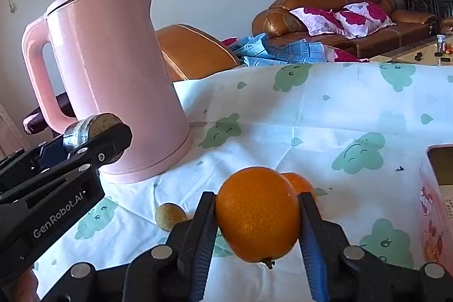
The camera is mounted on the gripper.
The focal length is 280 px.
If a person has spotted the pink jug at <98, 28>, is looking leftward in the picture the right advice for finding the small orange fruit at <257, 203>?
no
If the camera pans left, will the pink jug at <98, 28> drift toward the middle of the frame?
yes
